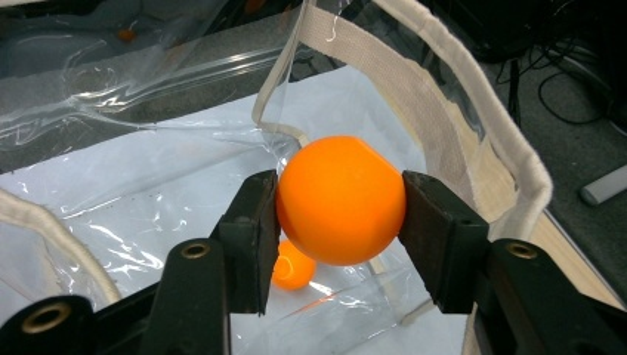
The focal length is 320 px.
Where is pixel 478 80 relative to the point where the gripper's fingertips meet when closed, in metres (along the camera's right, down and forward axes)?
(0.062, -0.048, 0.025)

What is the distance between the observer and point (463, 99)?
15.3 cm

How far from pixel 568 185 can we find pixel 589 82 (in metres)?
0.551

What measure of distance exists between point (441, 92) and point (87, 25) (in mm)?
183

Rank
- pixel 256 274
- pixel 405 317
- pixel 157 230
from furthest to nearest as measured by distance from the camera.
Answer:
pixel 157 230 → pixel 405 317 → pixel 256 274

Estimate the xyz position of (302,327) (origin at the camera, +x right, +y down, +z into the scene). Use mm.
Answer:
(-8, 121, 258)

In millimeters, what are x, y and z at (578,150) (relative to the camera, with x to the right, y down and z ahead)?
(994, -101, 1191)

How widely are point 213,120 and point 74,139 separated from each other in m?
0.132

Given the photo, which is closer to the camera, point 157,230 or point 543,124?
point 157,230

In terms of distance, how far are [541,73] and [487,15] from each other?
0.354 meters

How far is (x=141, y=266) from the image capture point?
0.875ft

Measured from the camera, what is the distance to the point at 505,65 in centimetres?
134.4

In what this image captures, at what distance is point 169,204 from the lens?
11.54 inches

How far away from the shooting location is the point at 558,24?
134.8cm

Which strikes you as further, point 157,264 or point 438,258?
point 157,264

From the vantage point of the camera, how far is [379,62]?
0.209 meters

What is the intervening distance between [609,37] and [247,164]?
5.678 feet

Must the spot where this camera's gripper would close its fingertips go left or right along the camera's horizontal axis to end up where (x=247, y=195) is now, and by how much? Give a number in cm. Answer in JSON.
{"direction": "left", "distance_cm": 2.5}

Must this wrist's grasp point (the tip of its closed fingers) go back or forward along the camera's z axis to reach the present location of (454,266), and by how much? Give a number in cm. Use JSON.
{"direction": "back", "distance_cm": 4.2}

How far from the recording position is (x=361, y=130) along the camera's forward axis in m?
0.350

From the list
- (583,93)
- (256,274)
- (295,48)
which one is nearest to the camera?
(256,274)

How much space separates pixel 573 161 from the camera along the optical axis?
1.164 metres

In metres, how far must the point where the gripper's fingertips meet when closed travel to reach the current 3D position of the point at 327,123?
0.247

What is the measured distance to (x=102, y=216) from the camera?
0.282 metres

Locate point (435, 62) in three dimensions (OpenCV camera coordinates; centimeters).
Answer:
(6.6, -6.2, 17.3)

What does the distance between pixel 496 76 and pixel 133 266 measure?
1.466 meters
